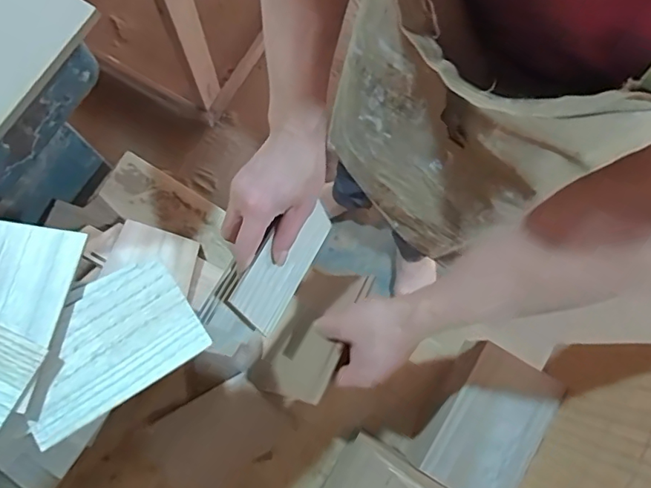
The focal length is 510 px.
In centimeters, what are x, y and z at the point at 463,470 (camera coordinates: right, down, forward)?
(14.7, 24.2, 55.0)

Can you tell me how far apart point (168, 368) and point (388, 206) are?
0.597 meters

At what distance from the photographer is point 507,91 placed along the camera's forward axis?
0.397 m

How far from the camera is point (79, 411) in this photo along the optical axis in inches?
16.22

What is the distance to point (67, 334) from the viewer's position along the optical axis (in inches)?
16.86

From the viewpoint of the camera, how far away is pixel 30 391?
1.307 ft

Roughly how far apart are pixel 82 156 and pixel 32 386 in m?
0.379

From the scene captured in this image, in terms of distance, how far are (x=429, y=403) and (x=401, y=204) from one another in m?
0.386

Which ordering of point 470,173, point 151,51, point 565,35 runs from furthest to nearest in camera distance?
point 151,51 > point 470,173 > point 565,35

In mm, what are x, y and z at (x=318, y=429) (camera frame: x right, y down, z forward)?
(-10, 227, 619)

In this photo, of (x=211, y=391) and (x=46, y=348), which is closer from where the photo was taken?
(x=46, y=348)

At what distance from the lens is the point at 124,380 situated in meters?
0.425

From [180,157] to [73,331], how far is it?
3.301ft

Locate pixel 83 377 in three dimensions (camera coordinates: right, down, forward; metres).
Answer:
(-0.206, 0.114, 0.420)

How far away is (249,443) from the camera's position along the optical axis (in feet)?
2.031

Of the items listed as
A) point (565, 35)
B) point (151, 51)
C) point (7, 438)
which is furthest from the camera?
point (151, 51)

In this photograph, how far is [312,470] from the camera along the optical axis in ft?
2.024

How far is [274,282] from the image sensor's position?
1.798ft

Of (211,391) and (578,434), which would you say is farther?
(211,391)

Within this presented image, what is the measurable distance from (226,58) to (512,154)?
1152 millimetres

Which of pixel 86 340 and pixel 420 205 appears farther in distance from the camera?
pixel 420 205

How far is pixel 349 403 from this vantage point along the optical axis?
61.4cm

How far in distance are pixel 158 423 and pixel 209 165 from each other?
876mm
